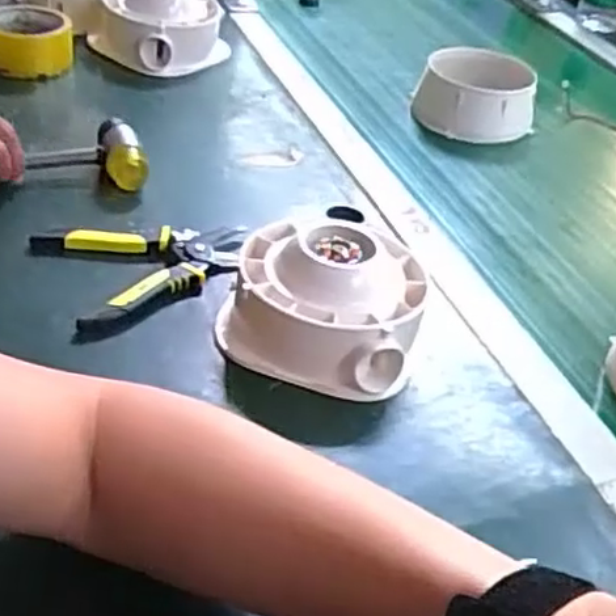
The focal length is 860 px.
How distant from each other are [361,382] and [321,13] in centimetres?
73.1

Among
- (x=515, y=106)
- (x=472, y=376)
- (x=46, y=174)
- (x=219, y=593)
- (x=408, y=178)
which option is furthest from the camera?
(x=515, y=106)

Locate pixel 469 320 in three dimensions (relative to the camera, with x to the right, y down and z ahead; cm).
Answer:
(11.8, 1.0, 64.3)

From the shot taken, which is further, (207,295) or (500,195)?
(500,195)

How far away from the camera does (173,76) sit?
0.908m

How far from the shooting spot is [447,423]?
21.62 inches

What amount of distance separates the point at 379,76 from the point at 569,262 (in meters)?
0.381

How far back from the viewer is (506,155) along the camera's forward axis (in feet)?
2.921

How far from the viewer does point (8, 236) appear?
24.89 inches

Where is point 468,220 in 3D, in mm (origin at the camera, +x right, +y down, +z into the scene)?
(140, -76, 778)

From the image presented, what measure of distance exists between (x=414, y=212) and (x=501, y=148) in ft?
0.625

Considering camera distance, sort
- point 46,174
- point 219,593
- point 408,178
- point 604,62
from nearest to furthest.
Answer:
1. point 219,593
2. point 46,174
3. point 408,178
4. point 604,62

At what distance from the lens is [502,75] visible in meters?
0.929

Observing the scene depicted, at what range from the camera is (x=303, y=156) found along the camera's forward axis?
0.807 metres

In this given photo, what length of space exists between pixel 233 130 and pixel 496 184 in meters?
0.255

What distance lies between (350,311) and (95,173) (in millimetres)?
286

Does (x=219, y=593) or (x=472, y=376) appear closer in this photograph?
(x=219, y=593)

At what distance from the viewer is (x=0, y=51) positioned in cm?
84.7

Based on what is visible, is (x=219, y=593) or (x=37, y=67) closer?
(x=219, y=593)

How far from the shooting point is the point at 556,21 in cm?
122.0

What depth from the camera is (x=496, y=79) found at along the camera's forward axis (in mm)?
927

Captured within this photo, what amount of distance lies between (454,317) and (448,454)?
13.6 centimetres

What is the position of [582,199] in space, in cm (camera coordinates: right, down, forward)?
(25.5, -10.0, 83.3)
